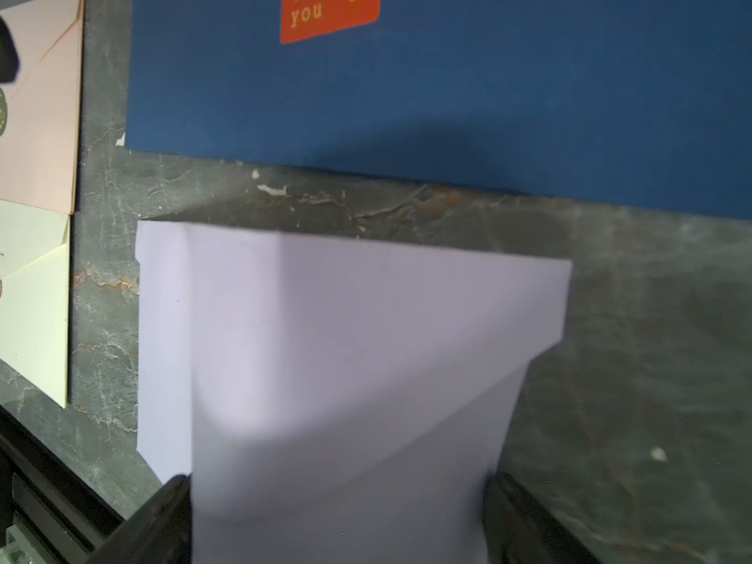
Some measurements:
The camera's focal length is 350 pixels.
[request] Swinging the camera to the right, is the paper at pixel 7,259 lost from view later or earlier than the middle of the current shot?
[reply] earlier
[request] Suppose you stand behind the camera facing the same way. Which shoulder, left or right, is the paper at pixel 7,259 closer to?
[reply] left
